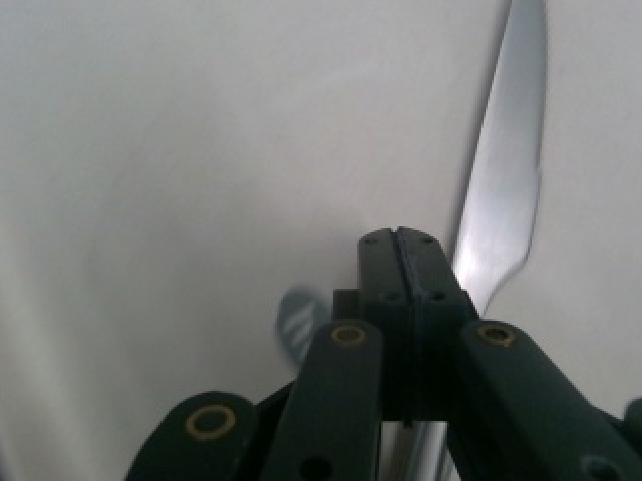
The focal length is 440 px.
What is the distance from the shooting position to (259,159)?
0.132 meters

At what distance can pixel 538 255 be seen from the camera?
12.1 centimetres

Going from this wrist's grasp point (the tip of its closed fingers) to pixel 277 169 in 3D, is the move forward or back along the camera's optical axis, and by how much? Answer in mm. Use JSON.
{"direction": "forward", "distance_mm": 20}

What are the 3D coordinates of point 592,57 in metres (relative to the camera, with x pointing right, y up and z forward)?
(0.082, 0.056, 0.125)

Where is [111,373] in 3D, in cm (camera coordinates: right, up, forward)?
(-6.0, -3.9, 13.0)

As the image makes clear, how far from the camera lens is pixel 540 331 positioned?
11.9cm

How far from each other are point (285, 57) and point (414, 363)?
10.1cm

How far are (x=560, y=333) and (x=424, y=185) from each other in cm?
5.7

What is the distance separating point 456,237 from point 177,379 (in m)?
0.090

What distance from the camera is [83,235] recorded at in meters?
0.135

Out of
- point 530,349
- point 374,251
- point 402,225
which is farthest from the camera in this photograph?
point 402,225

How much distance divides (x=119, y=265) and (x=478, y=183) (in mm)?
109

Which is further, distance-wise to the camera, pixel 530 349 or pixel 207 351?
pixel 207 351

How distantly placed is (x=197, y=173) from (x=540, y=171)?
0.334ft

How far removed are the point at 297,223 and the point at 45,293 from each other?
78 millimetres

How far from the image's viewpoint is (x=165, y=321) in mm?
130

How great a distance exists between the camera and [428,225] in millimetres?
125

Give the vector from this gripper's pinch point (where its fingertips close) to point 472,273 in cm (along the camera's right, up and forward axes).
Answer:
(2.6, -0.1, 1.1)

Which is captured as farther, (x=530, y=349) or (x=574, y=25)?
(x=574, y=25)

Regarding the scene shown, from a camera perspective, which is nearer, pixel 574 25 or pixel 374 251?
pixel 374 251

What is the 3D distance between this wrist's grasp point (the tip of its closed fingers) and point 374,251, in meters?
0.020

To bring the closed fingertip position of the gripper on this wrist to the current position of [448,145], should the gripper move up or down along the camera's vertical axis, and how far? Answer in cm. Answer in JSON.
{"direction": "up", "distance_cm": 3.7}

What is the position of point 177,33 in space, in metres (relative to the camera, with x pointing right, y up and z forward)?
(-0.044, 0.065, 0.139)

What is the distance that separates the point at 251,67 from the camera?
135mm

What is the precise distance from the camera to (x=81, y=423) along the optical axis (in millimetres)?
129

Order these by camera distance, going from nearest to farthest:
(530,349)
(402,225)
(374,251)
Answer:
1. (530,349)
2. (374,251)
3. (402,225)

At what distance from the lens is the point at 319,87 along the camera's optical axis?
13.3cm
